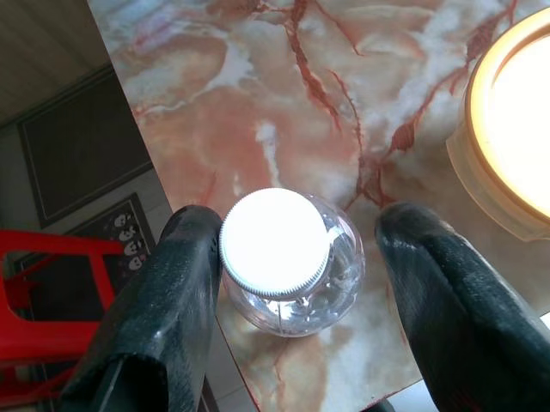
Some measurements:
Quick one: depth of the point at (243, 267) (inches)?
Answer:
3.3 inches
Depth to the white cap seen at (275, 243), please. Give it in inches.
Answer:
3.4 inches
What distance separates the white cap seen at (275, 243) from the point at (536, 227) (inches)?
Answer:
5.2 inches
